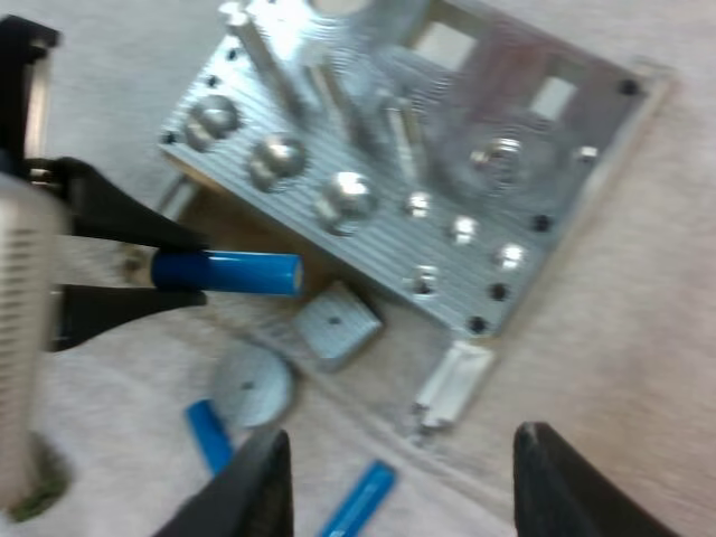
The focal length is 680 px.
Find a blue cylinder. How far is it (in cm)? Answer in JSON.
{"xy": [197, 271], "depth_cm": 29.3}
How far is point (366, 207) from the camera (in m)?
0.40
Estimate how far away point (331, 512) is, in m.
0.41
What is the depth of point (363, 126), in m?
0.41
